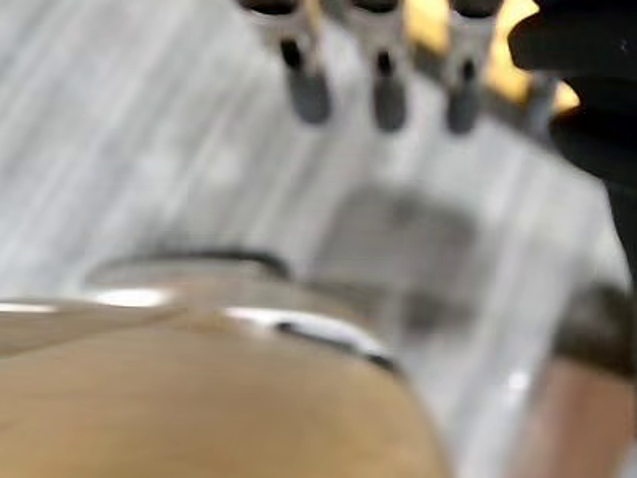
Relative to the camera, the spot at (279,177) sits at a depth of 54 cm.
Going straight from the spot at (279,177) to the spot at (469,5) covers 43 cm.
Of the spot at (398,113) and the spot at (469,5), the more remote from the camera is the spot at (398,113).
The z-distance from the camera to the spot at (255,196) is 54 cm.
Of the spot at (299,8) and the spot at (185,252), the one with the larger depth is the spot at (185,252).
